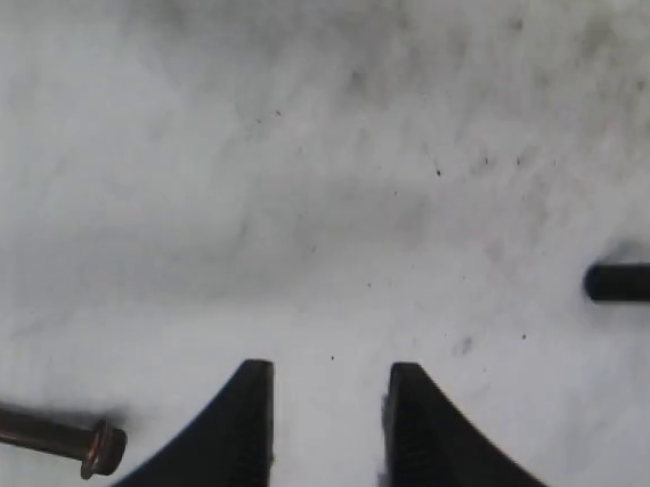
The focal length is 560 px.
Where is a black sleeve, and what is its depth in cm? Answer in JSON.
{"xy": [628, 282], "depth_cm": 26.2}
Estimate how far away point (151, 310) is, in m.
0.194
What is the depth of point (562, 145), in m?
0.240
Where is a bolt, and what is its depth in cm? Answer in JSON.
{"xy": [41, 433], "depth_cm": 18.5}
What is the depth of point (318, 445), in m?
0.246
